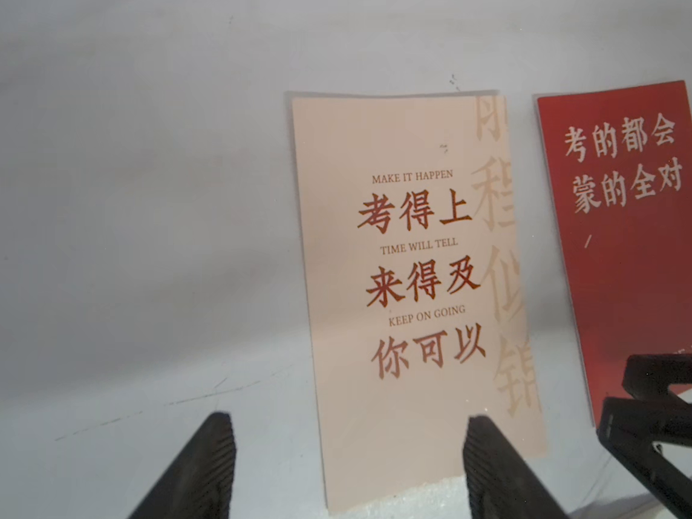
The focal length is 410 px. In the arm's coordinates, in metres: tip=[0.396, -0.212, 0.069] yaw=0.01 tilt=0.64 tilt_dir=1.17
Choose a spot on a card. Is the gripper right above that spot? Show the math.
Card: at (404, 164)
Spot straight below the gripper: (316, 376)
Offset right in the image ≈ 0.035 m
Offset up in the image ≈ 0.077 m
Image right, in the arm's axes = (cos(yaw), sin(yaw)) = (cos(0.01), sin(0.01)) = (1.000, 0.010)
Image up, in the arm's axes = (-sin(yaw), cos(yaw)) = (-0.010, 1.000)
Move = offset right · image right + offset up · image up = 0.035 · (1.000, 0.010) + 0.077 · (-0.010, 1.000) = (0.034, 0.077) m
Goal = tip + move = (0.396, -0.212) + (0.034, 0.077) = (0.430, -0.135) m
Length of the move = √(0.034² + 0.077²) = 0.084 m
Lined up (within 0.02 m)? 0.084 ≥ 0.02, so no
